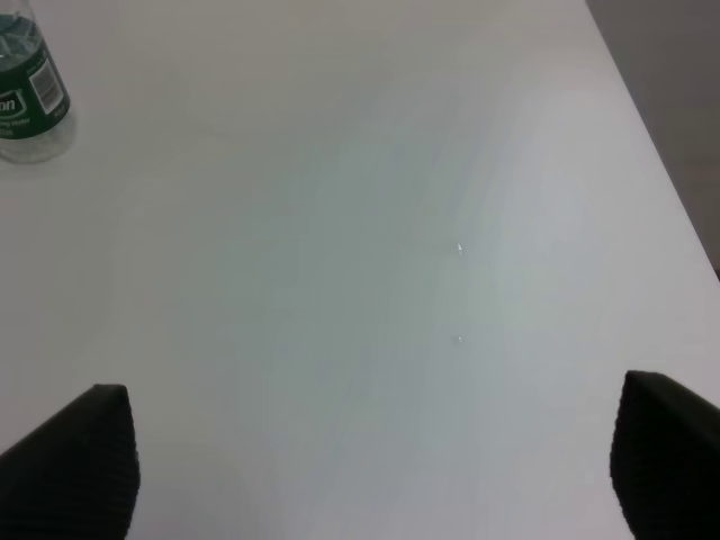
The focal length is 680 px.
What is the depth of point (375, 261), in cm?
42.5
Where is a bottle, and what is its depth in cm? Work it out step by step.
Location: (36, 113)
Opposite edges: (37, 26), (37, 161)
Size in the image = 161 − 26 = 135 px
Actual size ≈ 8.7 cm
Distance from the camera = focal length × actual size / size in the image = 680 × 8.7 / 135 = 43.8 cm
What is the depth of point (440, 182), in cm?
46.5
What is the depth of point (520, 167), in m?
0.477
